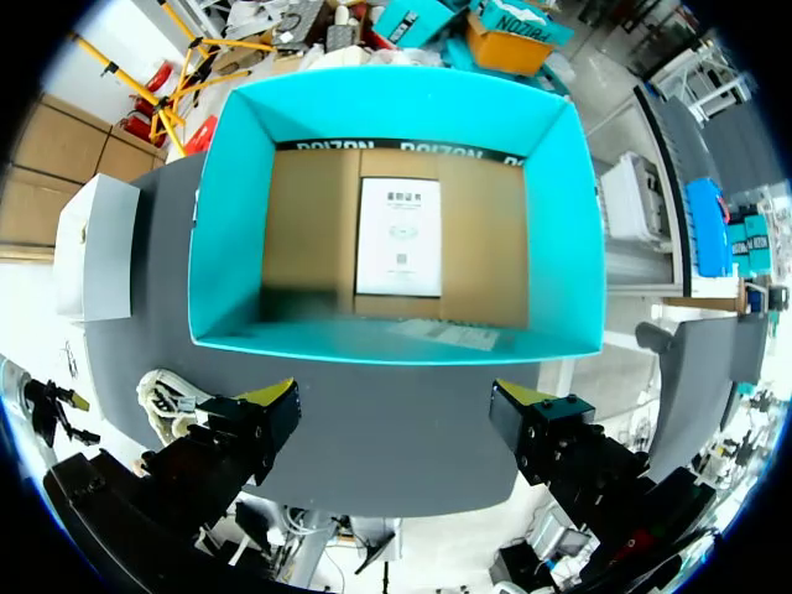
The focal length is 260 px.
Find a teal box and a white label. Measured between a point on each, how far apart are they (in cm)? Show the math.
Teal box: at (270, 114), depth: about 24.8 cm
White label: at (400, 240), depth: about 34.7 cm
Gap across the image: about 23.0 cm
Depth gap = 34.7 - 24.8 = 9.9 cm
Total distance = sqrt(gap across the image^2 + depth gap^2) = sqrt(23.0^2 + 9.9^2) = 25.0 cm
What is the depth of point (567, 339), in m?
0.25
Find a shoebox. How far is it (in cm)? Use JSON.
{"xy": [319, 260], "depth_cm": 34.4}
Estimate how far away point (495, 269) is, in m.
0.34
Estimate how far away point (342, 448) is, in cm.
35.1
